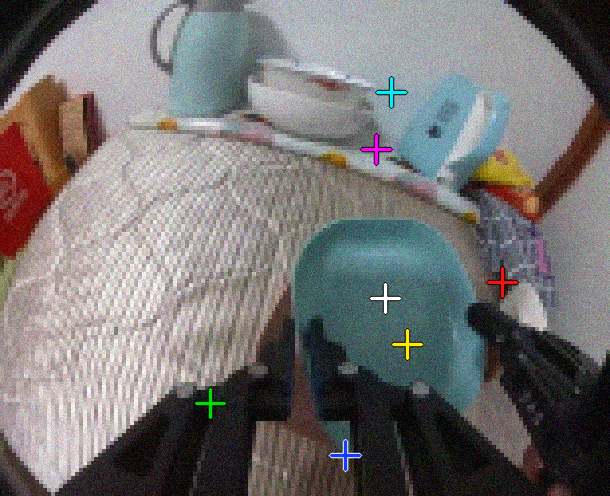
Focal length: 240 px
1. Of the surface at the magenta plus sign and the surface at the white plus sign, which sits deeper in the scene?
The surface at the magenta plus sign.
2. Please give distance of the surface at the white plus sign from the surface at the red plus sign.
Approx. 299 millimetres.
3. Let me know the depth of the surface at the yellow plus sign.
Approx. 142 millimetres.
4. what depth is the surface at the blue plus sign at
Approx. 132 millimetres.
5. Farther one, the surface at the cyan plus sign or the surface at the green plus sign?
The surface at the cyan plus sign.
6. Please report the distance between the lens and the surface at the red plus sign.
Approx. 276 millimetres.
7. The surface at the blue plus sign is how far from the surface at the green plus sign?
Approx. 134 millimetres.
